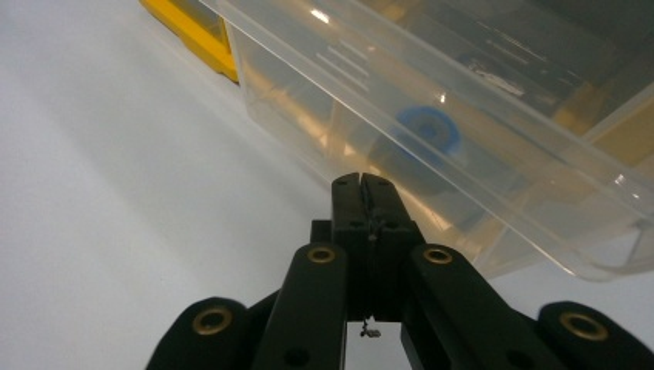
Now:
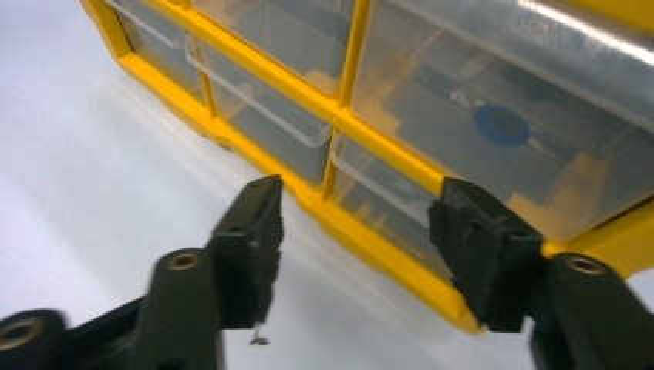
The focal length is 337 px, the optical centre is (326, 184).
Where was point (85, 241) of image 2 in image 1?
[108, 162]
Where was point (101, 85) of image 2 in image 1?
[123, 22]
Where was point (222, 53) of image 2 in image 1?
out of view
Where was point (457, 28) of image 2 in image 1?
out of view
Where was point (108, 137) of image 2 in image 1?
[130, 71]
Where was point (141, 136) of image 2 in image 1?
[160, 71]
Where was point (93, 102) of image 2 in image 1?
[116, 37]
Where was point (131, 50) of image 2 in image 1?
out of view
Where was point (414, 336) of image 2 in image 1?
hidden
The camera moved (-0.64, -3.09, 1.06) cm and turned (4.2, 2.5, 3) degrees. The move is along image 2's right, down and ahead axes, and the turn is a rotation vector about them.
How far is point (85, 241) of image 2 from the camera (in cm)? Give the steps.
In image 1: (108, 162)
Lens distortion: small
With the camera's turn undone = (108, 162) rotated by (-4.2, -2.5, -3) degrees = (86, 199)
Shift in y = 199 - 241 = -42 px
Pixels from centre = 199 - 184 = 15 px
Depth = (focal length * move down - pixels from centre * move ahead) / shift = (337 * (-3.09) - 15 * 1.06) / (-42) = (-1041.33 - 15.9) / (-42) = -1057.23 / (-42) = 25.2 cm
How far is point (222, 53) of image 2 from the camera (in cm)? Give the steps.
In image 1: out of view, so can't triangulate
Estimated depth: about 20.4 cm
